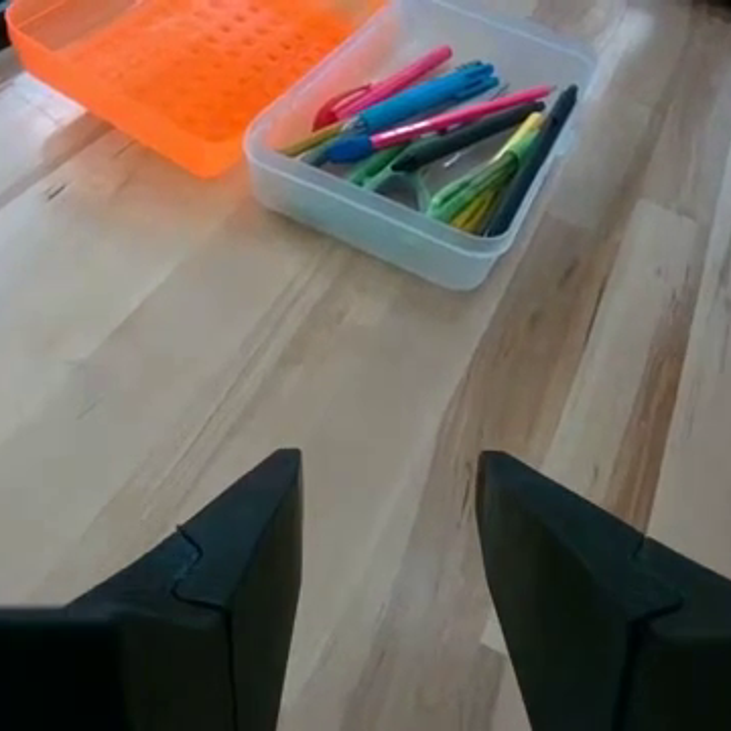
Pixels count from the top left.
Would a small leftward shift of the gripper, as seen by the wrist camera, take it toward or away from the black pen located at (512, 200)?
away from

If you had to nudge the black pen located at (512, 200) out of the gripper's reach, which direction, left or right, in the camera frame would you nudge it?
right

